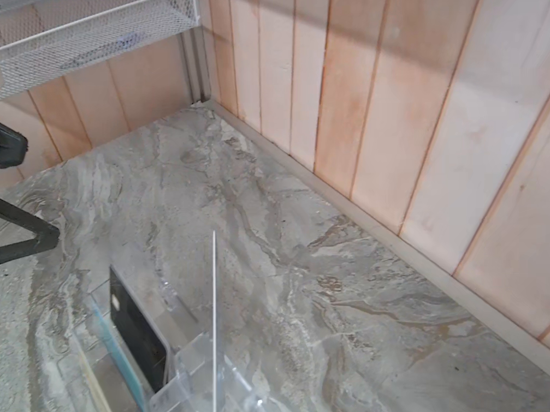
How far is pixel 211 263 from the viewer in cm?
37.7

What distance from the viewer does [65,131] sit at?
56.5cm

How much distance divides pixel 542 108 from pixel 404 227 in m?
0.164

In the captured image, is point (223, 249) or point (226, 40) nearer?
point (223, 249)

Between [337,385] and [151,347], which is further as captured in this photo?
[337,385]

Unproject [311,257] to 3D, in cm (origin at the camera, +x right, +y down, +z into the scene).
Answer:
(3.2, 5.0, 38.0)

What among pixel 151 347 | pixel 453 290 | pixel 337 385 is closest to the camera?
pixel 151 347

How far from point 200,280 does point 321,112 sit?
0.772ft

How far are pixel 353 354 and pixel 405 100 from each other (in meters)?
0.216

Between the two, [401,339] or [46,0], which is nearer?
[401,339]

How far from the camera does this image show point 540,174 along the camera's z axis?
29.8 cm

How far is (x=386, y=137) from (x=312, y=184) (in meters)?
0.104

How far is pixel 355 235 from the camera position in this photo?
0.399m

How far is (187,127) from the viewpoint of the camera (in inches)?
22.36

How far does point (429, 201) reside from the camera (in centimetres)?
38.1

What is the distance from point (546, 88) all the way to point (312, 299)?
0.218 m

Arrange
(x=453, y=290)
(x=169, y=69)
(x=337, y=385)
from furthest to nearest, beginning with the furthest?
(x=169, y=69), (x=453, y=290), (x=337, y=385)

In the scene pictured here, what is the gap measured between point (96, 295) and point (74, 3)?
381 millimetres

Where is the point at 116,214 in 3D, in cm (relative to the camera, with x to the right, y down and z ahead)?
(-20.2, 1.0, 43.5)

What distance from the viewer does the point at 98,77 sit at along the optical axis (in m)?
0.563

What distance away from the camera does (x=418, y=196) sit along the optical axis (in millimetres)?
389

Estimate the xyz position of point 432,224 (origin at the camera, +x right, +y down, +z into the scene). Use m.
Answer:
(0.149, 0.018, 0.388)

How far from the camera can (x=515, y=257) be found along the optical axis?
0.334 meters
